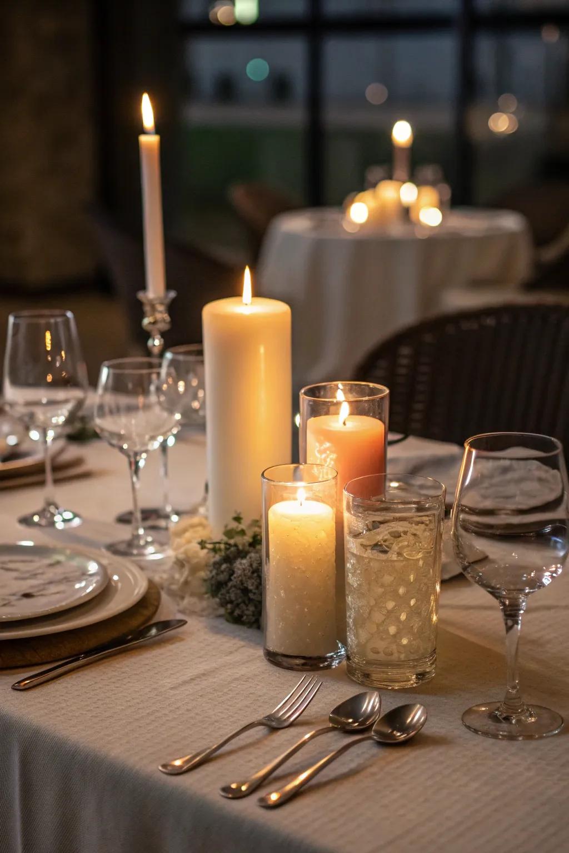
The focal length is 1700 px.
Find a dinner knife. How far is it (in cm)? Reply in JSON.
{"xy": [99, 652], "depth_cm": 132.6}
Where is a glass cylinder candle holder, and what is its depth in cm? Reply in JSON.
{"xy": [345, 443], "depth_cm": 135.2}
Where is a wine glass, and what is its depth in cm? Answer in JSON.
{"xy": [134, 431], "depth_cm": 154.5}
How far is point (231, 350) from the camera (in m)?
1.451
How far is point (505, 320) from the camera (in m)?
2.200
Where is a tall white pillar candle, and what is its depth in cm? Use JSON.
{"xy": [245, 399], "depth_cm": 145.7}
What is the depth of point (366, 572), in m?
1.261
